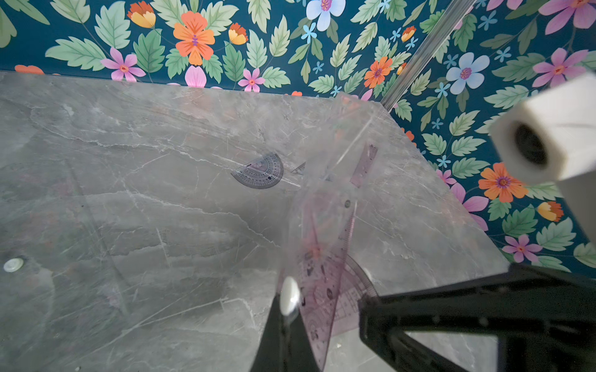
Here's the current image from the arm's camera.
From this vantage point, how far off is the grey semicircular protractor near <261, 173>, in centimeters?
36.0

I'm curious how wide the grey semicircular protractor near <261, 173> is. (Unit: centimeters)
5.5

